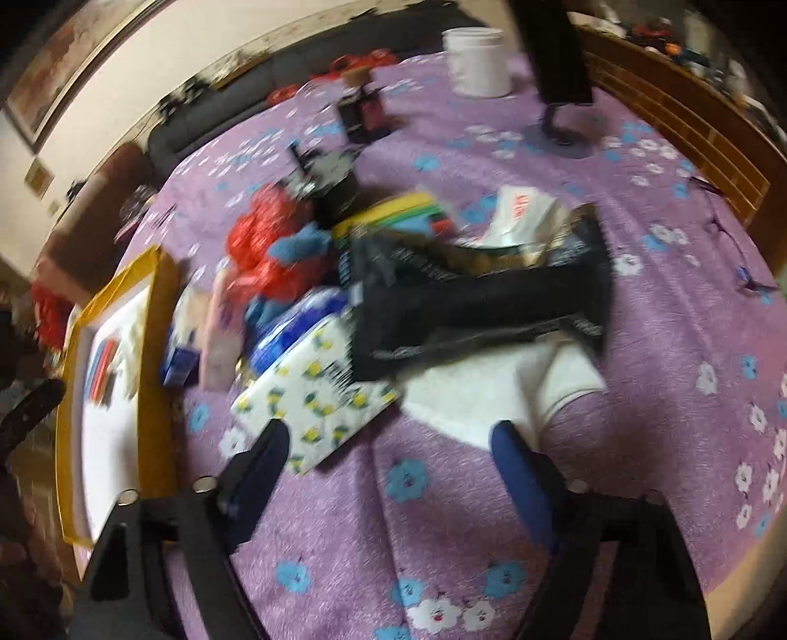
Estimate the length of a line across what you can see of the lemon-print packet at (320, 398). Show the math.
Physical span ≈ 5.5 cm
Endpoints: (283, 353), (352, 437)
Span in pixels = √((352 - 283)² + (437 - 353)²) = 109 px
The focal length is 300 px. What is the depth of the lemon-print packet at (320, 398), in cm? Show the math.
Distance from the camera = focal length × physical span / span in pixels = 300 × 5.5 / 109 = 15.1 cm
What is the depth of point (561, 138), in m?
0.237
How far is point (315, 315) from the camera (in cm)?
16.3
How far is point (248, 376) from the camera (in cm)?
16.5
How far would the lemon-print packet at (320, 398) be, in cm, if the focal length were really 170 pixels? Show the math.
Distance from the camera = focal length × physical span / span in pixels = 170 × 5.5 / 109 = 8.6 cm
